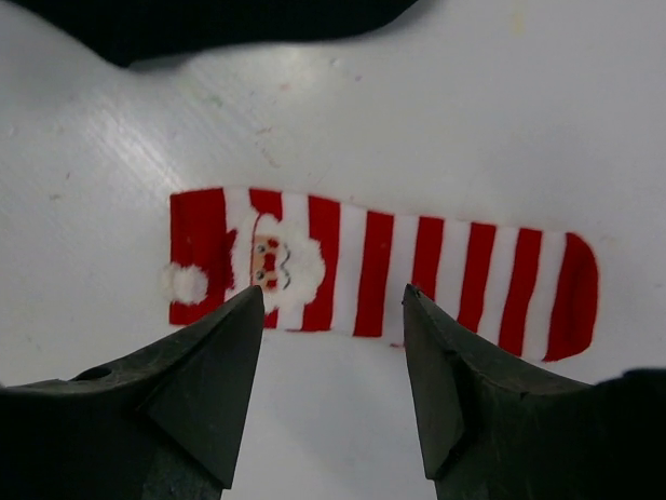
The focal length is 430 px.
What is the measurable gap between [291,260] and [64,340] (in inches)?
5.87

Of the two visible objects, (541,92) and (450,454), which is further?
(541,92)

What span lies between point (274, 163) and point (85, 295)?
0.138 m

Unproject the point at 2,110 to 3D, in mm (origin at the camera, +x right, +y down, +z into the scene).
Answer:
(-183, -77, 237)

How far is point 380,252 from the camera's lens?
0.241 metres

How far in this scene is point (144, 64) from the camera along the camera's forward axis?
0.234 m

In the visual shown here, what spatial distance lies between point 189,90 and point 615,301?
0.953ft

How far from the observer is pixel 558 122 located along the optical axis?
24.4 cm

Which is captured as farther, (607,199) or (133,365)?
(607,199)

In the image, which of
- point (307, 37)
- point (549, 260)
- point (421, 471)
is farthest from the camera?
point (421, 471)

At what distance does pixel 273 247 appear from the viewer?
0.800 ft

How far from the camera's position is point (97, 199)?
24.7cm

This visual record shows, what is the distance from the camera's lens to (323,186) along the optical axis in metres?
0.248

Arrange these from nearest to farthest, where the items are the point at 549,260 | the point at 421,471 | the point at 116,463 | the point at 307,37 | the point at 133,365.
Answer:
1. the point at 116,463
2. the point at 133,365
3. the point at 307,37
4. the point at 549,260
5. the point at 421,471

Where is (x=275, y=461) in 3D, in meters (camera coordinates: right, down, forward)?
(-0.037, 0.139, 0.280)

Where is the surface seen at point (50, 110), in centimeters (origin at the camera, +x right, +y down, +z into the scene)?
(-15.7, -7.8, 23.8)

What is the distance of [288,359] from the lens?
0.875 ft

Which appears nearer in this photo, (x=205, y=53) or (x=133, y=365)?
(x=133, y=365)

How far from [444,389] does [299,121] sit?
191mm

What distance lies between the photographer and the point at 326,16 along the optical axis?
0.228m

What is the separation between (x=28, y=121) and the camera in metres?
0.238

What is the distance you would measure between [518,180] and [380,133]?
0.088m

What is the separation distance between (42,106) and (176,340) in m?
0.213
